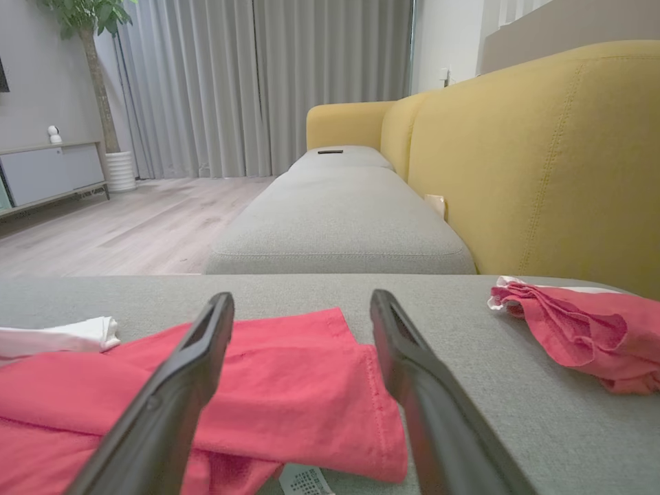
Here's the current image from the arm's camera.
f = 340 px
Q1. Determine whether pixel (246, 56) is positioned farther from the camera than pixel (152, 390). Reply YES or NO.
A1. YES.

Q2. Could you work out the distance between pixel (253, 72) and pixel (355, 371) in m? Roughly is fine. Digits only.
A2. 3.89

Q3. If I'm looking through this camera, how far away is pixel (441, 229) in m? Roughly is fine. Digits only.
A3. 0.76

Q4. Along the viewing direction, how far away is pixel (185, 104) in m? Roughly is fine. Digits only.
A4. 3.65

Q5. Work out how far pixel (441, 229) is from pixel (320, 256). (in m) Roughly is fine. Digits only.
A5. 0.28

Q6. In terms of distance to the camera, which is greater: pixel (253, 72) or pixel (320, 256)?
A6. pixel (253, 72)

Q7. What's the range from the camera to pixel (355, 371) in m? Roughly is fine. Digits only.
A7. 0.22

